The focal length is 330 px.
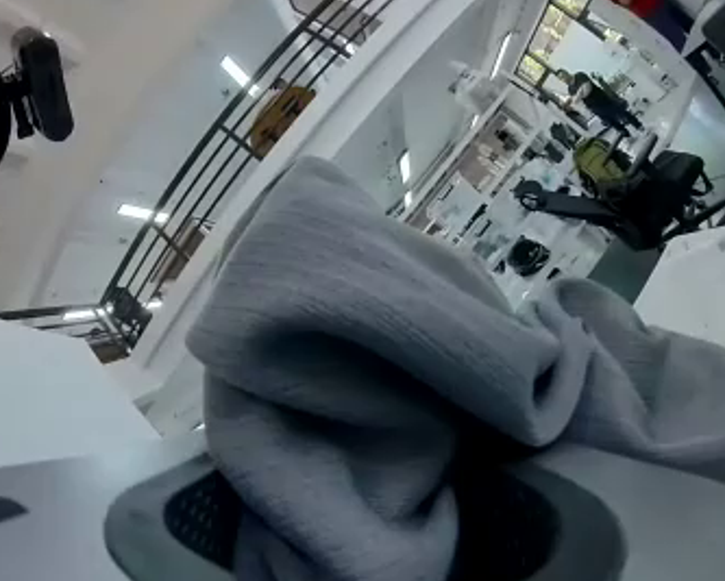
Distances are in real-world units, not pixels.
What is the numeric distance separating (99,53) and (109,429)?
207.42 inches

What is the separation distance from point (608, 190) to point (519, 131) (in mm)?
1314

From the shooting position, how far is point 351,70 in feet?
8.500

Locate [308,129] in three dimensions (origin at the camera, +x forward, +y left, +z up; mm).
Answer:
(2686, 489, 1424)

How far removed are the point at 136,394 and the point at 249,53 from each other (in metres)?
5.529

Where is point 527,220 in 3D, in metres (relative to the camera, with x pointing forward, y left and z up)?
(2.652, -1.454, 0.592)

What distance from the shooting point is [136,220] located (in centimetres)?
564.4

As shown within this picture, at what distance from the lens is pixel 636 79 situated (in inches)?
150.51

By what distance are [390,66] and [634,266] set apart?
268.8 cm

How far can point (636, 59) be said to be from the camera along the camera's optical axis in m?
3.512

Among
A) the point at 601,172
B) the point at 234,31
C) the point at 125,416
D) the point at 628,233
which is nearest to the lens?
the point at 125,416

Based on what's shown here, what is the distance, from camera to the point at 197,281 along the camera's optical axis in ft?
9.842

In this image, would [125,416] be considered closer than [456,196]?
Yes

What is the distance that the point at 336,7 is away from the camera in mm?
3036

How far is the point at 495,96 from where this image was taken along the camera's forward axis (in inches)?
104.81

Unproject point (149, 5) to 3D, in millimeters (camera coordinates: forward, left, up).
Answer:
(3108, 3014, 3879)

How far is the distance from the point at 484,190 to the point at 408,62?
1397 millimetres

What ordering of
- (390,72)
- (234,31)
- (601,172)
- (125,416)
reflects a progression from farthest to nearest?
(234,31)
(390,72)
(601,172)
(125,416)

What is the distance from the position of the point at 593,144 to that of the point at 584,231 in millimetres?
1064

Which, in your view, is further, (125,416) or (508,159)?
(508,159)

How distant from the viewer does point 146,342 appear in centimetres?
316.5

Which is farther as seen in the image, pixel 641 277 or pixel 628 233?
pixel 641 277

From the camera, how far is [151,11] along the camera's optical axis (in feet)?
10.373
